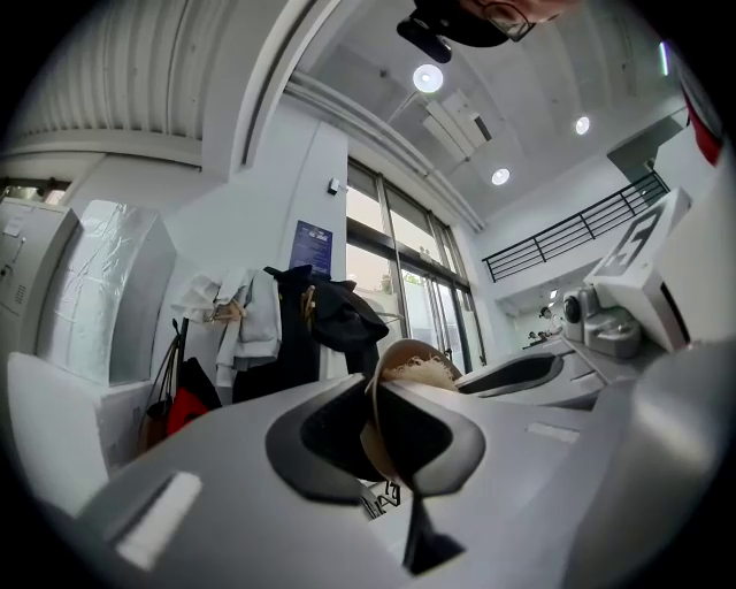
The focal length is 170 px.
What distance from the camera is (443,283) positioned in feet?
10.795

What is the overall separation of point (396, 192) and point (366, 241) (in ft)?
7.518

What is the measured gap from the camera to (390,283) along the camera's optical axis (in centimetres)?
234.0

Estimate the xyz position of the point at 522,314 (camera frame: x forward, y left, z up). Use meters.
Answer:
(4.652, -5.298, -0.817)

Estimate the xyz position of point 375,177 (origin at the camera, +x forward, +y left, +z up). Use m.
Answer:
(3.360, -0.202, 2.454)

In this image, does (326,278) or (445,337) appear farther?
(445,337)

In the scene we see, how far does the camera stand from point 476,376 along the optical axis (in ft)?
0.368

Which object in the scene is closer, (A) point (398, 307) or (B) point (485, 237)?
(A) point (398, 307)

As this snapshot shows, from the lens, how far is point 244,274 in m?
0.655

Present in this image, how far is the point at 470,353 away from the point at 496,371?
11.898 feet

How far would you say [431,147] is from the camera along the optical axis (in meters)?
3.335

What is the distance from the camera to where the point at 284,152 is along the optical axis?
4.818ft

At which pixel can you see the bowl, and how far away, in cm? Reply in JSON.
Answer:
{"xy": [396, 354], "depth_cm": 13.0}

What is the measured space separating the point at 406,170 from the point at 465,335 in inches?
147.30

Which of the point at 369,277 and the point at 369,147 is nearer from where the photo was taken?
the point at 369,277

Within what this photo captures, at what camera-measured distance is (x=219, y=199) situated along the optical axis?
0.922 metres

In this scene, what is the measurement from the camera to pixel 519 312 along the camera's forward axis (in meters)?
4.765

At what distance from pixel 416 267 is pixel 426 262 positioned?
23.0 cm
